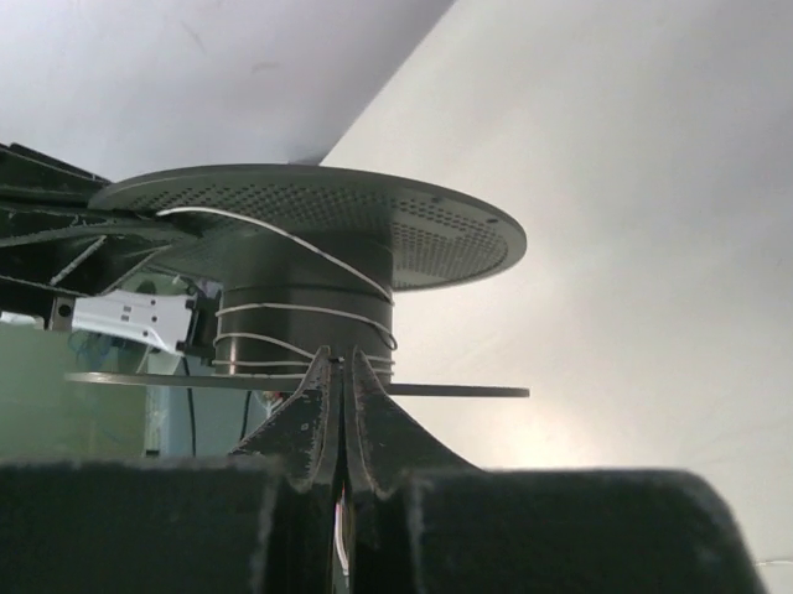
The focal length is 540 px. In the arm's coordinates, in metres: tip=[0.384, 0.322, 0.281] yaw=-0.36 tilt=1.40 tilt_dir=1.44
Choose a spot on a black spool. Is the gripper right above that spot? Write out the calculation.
Black spool: pixel (280, 275)
Where the gripper would land: (720, 438)
Gap right in the picture ≈ -0.058 m
Gap up in the picture ≈ 0.050 m
Picture right, in the arm's axes = (cos(yaw), sin(yaw)) = (cos(-0.36), sin(-0.36)) = (0.936, -0.352)
Picture up, in the arm's axes = (-sin(yaw), cos(yaw)) = (0.352, 0.936)
Move = gap right · picture right + gap up · picture up = -0.058 · (0.936, -0.352) + 0.050 · (0.352, 0.936) = (-0.037, 0.067) m
Goal = tip + move = (0.384, 0.322) + (-0.037, 0.067) = (0.347, 0.389) m
Length of the move = √((-0.037)² + 0.067²) = 0.077 m
Lined up (within 0.02 m)? 0.077 ≥ 0.02, so no
